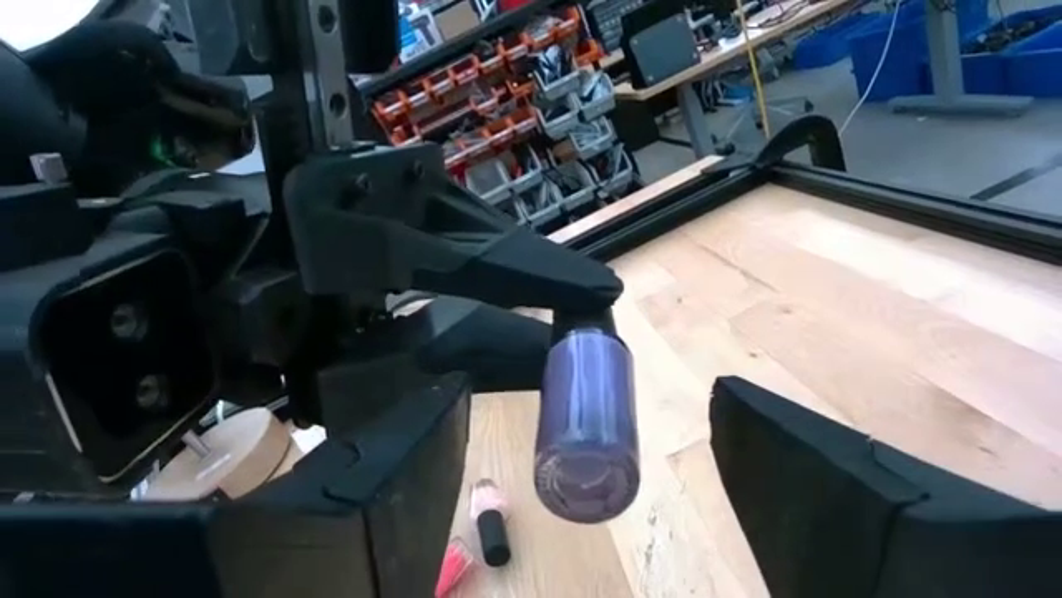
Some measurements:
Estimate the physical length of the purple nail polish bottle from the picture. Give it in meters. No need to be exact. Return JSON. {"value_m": 0.04}
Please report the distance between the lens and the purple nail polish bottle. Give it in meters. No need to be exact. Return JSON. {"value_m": 0.09}
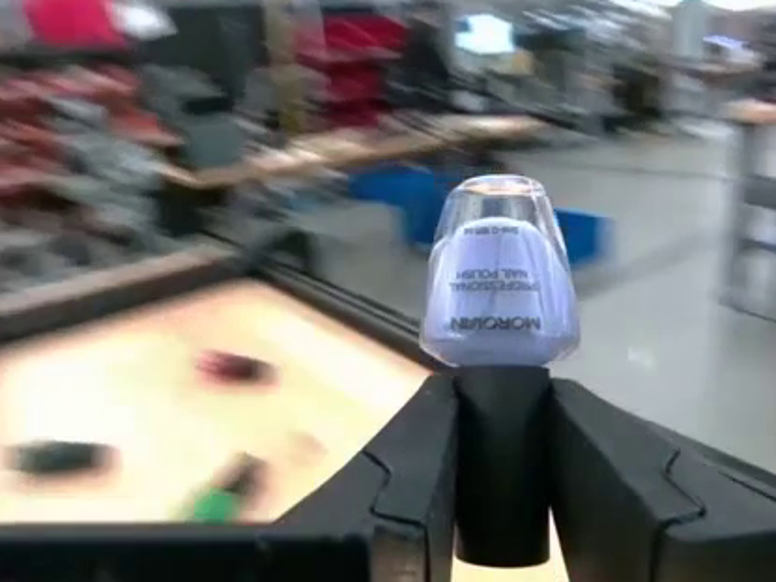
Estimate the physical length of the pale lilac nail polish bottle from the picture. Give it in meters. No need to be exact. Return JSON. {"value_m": 0.03}
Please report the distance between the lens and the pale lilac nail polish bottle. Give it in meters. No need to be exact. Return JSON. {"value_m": 0.09}
